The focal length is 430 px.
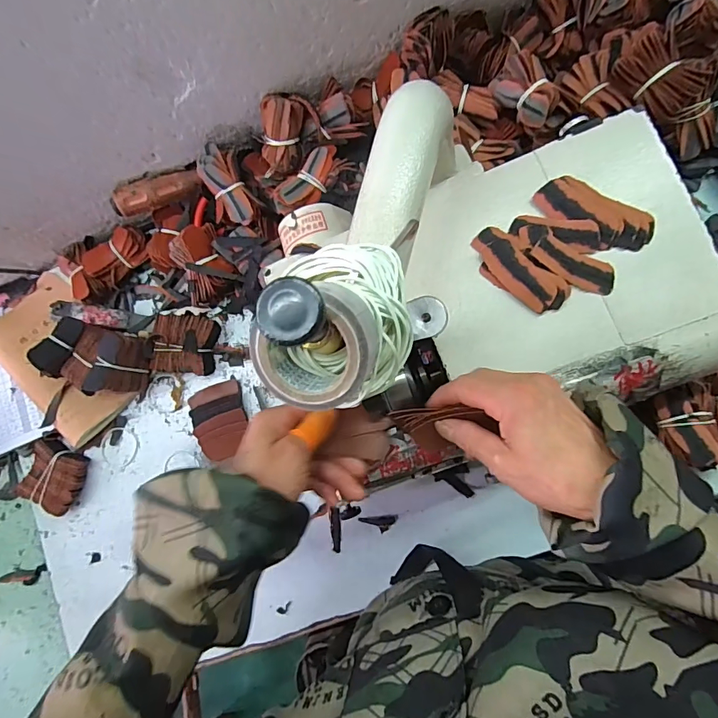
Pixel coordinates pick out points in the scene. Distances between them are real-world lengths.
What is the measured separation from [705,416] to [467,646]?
28.9 centimetres

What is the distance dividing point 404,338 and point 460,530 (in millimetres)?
360

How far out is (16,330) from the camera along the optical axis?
0.560m

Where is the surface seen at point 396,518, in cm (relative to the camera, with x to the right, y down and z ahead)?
(4.3, 18.0, 49.0)

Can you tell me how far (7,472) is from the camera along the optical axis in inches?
22.72

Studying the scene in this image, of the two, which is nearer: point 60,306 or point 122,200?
point 122,200

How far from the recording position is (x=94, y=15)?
313mm

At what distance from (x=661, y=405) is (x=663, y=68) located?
11.91 inches

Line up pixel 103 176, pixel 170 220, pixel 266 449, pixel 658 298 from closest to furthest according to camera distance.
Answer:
pixel 266 449 → pixel 658 298 → pixel 103 176 → pixel 170 220

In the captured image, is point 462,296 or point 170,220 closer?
point 462,296

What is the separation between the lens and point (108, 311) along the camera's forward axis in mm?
553

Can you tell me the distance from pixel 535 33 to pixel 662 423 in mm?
403

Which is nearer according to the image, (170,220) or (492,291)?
(492,291)

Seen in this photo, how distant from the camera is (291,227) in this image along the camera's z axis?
0.391m

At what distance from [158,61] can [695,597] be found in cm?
53.5

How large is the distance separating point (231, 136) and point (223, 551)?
0.428 m

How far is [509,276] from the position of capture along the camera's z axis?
346mm

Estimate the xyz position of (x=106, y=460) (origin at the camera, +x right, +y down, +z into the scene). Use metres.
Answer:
(-0.323, 0.130, 0.553)

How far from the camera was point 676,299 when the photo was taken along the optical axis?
331mm

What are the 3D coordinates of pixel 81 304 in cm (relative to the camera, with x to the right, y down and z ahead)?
(-35.2, -7.0, 54.9)

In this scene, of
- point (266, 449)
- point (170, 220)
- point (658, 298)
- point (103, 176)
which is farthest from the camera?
point (170, 220)

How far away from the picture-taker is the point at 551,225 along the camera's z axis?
0.344 metres

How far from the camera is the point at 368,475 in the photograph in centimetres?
36.1
